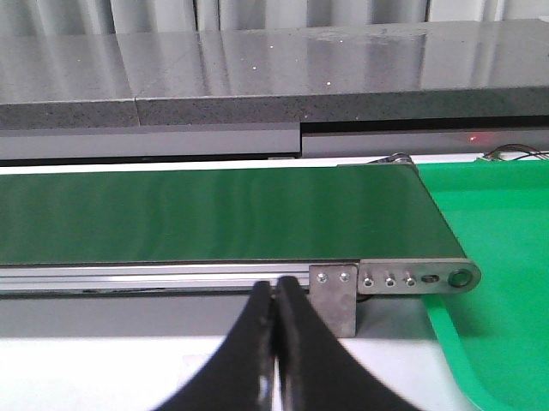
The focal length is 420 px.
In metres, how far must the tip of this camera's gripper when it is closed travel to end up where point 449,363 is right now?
0.196

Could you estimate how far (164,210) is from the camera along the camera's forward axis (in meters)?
0.360

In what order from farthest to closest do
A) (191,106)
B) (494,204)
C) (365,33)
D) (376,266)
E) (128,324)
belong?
(365,33), (191,106), (494,204), (128,324), (376,266)

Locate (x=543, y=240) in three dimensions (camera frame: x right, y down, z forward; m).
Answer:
(0.261, 0.043, 0.410)

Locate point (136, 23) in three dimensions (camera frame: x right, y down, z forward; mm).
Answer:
(-357, -456, 1127)

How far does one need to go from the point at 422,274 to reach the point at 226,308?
16.1cm

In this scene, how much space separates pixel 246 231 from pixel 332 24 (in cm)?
93.6

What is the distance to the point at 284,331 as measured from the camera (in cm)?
8.7

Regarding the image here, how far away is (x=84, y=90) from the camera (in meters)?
0.611

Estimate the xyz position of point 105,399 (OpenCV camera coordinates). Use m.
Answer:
(-0.111, 0.136, 0.285)

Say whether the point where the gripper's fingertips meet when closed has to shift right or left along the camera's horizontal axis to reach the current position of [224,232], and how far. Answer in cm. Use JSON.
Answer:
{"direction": "left", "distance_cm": 4.0}

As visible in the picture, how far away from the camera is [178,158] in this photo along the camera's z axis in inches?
24.22

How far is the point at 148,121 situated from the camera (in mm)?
575

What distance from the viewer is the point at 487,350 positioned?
0.988 ft

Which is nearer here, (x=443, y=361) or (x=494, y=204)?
(x=443, y=361)

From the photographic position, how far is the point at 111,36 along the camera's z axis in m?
1.035

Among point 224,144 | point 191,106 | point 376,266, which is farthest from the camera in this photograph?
point 224,144

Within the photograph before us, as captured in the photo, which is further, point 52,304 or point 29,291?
point 52,304

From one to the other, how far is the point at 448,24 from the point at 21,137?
3.055ft

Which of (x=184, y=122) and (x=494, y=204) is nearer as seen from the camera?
(x=494, y=204)

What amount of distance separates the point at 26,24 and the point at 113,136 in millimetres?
796

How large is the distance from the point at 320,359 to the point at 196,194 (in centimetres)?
31.6

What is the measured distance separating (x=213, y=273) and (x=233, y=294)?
0.035 metres

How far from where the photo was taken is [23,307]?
0.365 metres

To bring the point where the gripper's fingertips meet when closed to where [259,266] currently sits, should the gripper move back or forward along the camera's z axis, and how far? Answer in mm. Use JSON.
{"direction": "forward", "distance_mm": 177}

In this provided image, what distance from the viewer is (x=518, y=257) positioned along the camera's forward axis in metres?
0.389

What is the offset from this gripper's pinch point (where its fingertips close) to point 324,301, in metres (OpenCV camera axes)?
(0.035, 0.045, 0.188)
